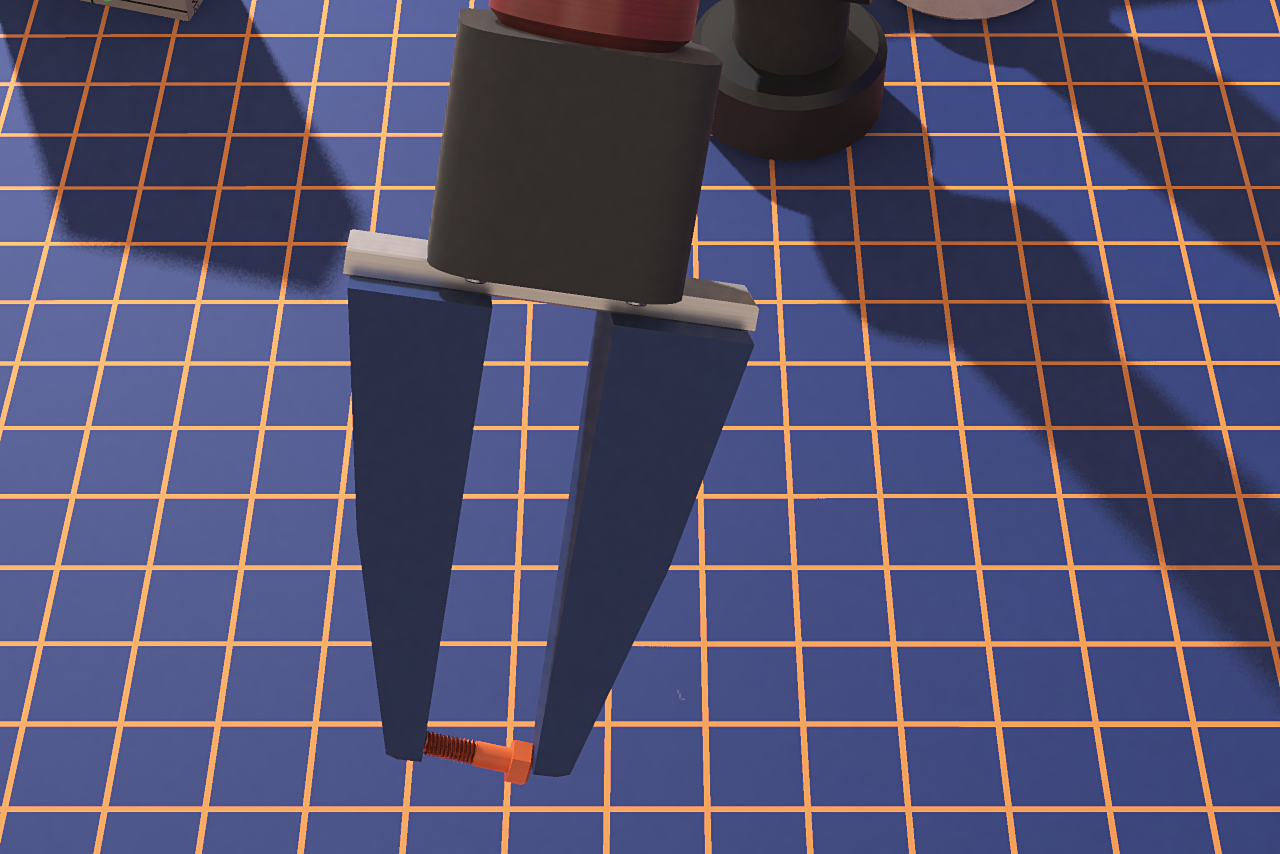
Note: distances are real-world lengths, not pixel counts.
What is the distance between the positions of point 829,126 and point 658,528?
447mm

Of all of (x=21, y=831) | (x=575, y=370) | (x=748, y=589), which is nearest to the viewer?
(x=21, y=831)

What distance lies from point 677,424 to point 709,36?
47.0 centimetres

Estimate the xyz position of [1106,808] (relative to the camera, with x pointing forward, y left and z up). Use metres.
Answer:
(0.710, -0.152, -0.124)

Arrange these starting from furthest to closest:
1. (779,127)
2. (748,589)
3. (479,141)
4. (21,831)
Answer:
(779,127)
(748,589)
(21,831)
(479,141)

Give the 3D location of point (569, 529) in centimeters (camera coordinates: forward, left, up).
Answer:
(49.5, 1.6, -2.3)

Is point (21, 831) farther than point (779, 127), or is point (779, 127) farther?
point (779, 127)

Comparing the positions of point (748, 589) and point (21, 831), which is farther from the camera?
point (748, 589)

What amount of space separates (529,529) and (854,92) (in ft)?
0.79

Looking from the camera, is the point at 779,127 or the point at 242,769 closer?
the point at 242,769

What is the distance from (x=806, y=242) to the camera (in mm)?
880

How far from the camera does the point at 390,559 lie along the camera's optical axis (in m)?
0.48

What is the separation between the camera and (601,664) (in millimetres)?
492

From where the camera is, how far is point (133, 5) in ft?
3.19

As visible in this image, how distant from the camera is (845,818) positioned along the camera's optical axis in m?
0.71

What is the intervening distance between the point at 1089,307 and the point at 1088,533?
0.371ft

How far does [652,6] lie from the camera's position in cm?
44.3

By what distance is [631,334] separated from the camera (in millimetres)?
460

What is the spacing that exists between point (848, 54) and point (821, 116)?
32 mm

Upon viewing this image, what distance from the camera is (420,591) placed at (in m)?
0.48

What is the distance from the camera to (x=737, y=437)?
813 mm

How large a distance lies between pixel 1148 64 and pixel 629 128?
56.2 cm

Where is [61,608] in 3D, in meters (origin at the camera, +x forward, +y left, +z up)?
(0.763, 0.202, -0.063)
